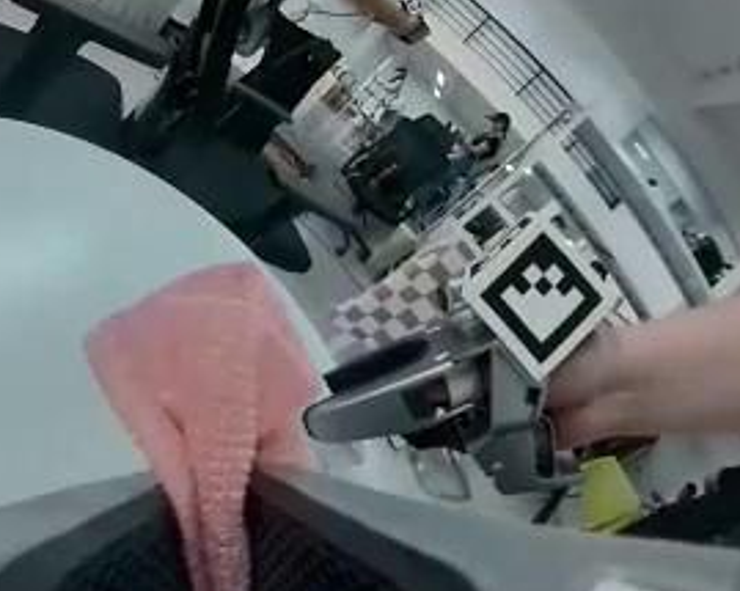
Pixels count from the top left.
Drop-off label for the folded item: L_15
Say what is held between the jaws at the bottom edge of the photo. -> A piece of cloth is held between the jaws at the bottom edge.
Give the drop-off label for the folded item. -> The drop-off label for the folded item is L_15.
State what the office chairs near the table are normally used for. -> They are normally used for sitting on, such as at a desk or table.
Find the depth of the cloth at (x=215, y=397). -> 9.1 cm.
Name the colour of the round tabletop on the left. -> White
